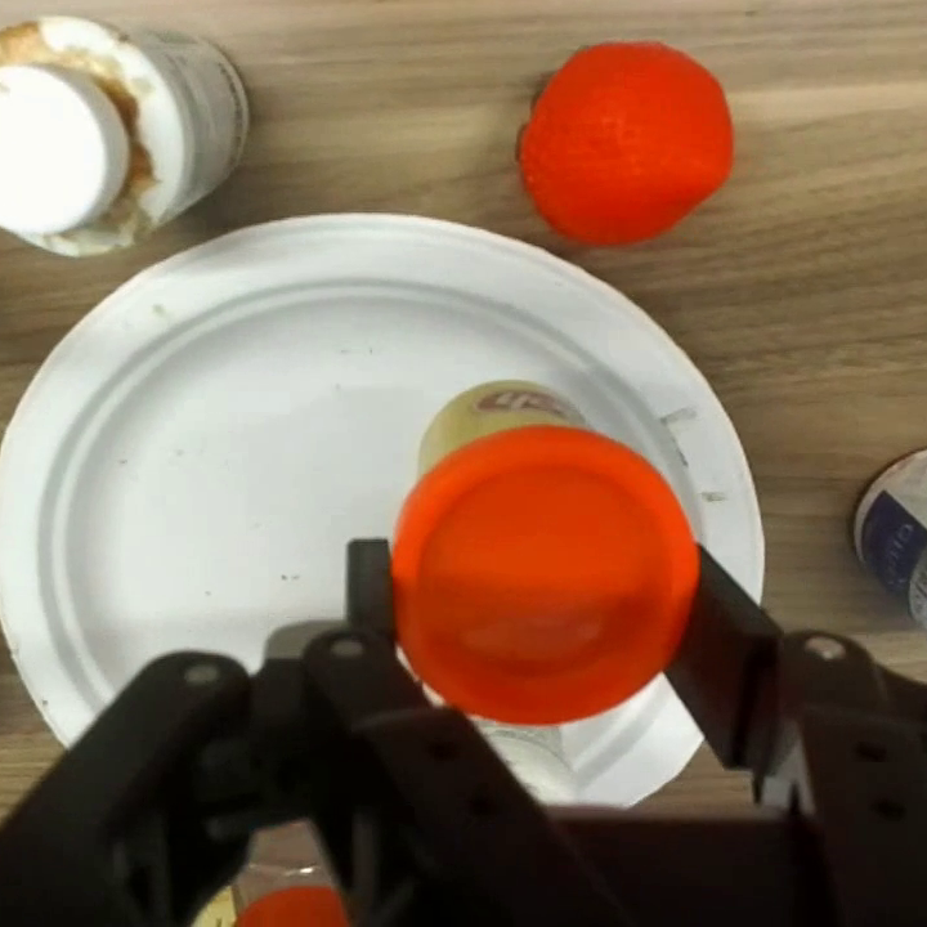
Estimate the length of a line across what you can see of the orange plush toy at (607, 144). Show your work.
Physical size ≈ 4.5 cm
Endpoints: (519, 144), (733, 144)
Size in pixels = 733 - 519 = 214 px
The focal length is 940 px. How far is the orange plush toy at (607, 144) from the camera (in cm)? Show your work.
Depth = focal length × physical size / size in pixels = 940 × 4.5 / 214 = 19.8 cm
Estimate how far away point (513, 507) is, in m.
0.144
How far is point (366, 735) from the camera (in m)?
0.099
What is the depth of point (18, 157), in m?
0.153
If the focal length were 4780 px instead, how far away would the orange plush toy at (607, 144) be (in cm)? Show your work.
Depth = focal length × physical size / size in pixels = 4780 × 4.5 / 214 = 100.5 cm
